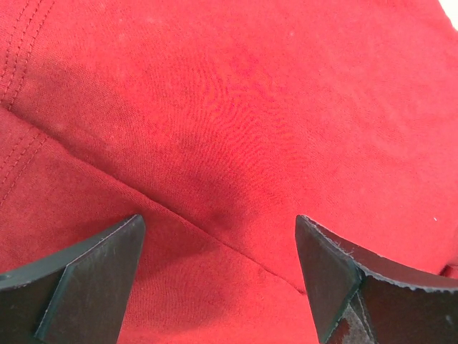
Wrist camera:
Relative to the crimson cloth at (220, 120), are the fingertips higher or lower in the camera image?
lower
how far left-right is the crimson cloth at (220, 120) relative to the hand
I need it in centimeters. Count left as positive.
-0.1
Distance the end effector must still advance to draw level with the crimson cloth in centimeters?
4.5
